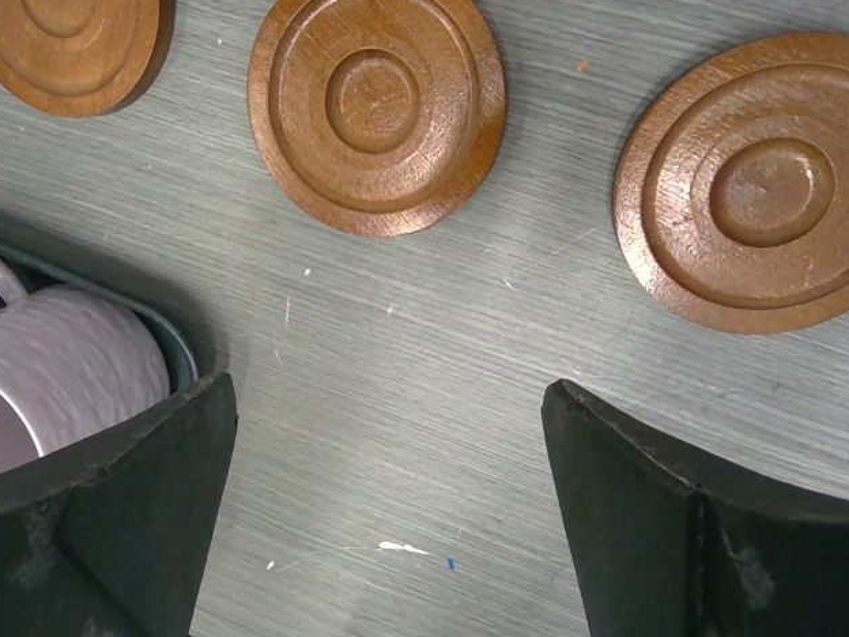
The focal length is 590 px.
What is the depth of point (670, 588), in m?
0.080
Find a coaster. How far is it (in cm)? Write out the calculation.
Position in the image: (789, 161)
Opposite edges: (721, 55), (848, 309)
Size in the image = √((848 - 721)² + (309 - 55)²) = 284 px
Physical size ≈ 10.7 cm
Distance from the camera = focal length · physical size / size in the image = 590 · 10.7 / 284 = 22.2 cm
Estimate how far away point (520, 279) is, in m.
0.259
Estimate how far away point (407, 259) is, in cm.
26.9
